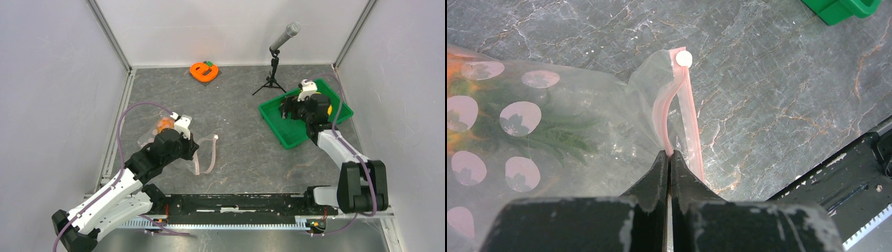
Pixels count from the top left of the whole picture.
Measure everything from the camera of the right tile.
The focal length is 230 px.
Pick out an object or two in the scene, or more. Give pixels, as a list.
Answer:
- clear zip-top bag (552, 131)

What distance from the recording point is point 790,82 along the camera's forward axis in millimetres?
353

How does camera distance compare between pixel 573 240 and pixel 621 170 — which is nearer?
pixel 573 240

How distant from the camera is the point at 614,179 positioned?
0.29m

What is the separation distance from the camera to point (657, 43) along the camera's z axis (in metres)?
0.31

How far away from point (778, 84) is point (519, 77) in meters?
0.35

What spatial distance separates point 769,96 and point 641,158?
0.21m

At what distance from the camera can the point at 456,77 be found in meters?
0.25

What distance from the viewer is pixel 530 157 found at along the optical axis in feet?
0.88

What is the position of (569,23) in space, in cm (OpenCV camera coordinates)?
(-13.2, -13.1, 28.7)

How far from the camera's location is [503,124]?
260 mm

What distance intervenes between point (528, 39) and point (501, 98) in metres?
0.08

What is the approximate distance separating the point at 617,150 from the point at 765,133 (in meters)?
0.21

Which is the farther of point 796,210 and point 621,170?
point 621,170

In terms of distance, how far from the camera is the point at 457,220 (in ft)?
0.80

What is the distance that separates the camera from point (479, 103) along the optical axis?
0.835 ft

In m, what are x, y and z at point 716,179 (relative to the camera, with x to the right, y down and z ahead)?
(0.060, 0.073, 0.312)

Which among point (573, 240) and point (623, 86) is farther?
point (623, 86)
